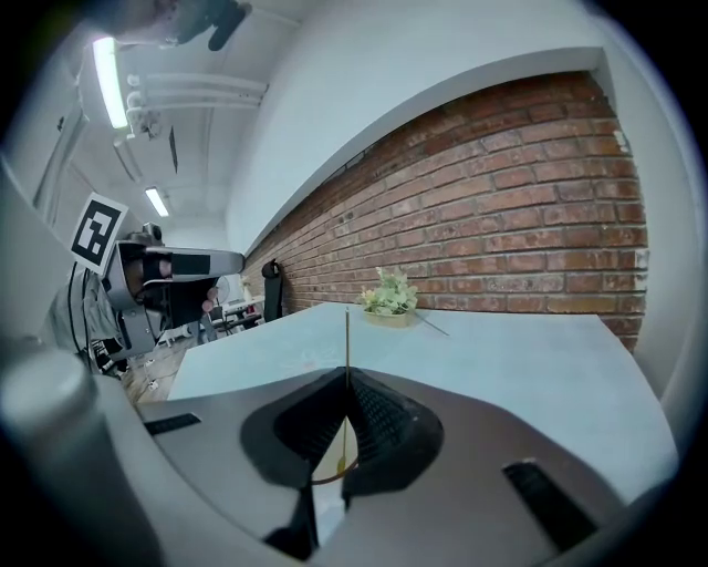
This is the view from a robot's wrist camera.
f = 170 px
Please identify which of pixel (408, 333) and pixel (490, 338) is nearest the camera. pixel (490, 338)
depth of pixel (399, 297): approximately 49.0 cm
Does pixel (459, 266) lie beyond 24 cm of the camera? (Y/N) Y
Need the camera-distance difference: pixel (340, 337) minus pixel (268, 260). approximately -129.8 cm
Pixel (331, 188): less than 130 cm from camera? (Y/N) Y
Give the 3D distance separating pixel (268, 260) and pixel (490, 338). approximately 200.7 cm
